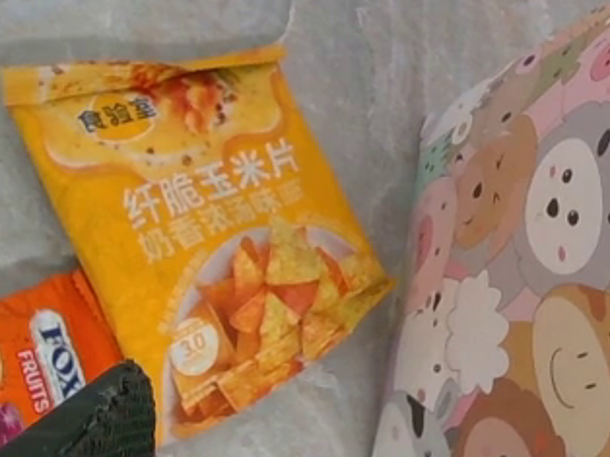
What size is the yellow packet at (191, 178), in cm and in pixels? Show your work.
Actual size: about 14.1 cm
Endpoints: (140, 63), (281, 379)
Size in the image = sqrt((281 - 140)^2 + (379 - 63)^2) = 346 px
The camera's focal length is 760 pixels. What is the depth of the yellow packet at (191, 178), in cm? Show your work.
Depth = focal length * actual size / size in the image = 760 * 14.1 / 346 = 31.0 cm
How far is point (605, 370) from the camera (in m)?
0.24
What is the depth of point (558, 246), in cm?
26.9
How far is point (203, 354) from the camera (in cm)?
28.4
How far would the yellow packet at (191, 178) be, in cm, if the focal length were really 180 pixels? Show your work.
Depth = focal length * actual size / size in the image = 180 * 14.1 / 346 = 7.3 cm
